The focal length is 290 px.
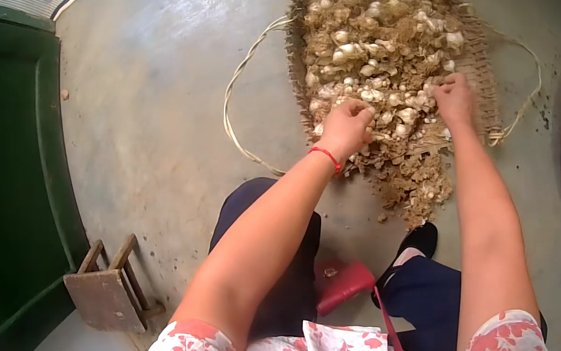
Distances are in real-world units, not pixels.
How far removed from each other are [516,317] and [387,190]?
435mm

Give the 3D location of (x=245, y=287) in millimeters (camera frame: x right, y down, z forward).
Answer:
(-40, 114, 279)

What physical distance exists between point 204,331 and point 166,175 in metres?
0.509

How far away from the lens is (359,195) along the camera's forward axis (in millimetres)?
611

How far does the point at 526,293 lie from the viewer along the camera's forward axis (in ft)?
0.614

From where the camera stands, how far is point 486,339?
0.571ft

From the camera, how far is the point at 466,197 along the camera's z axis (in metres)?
0.315

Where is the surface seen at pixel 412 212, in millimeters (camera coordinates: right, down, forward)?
(288, 82, 578)

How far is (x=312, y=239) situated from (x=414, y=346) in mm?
257

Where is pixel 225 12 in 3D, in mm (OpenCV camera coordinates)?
(-148, -375, 580)

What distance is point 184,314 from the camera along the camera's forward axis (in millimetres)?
232

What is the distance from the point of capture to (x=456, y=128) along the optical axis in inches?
15.34

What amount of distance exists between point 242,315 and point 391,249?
456 mm

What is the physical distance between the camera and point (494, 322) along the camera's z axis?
7.09 inches

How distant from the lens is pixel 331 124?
0.384 meters

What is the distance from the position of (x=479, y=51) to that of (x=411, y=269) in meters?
0.476

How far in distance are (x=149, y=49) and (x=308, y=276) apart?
641 millimetres

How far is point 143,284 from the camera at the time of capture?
0.685 meters
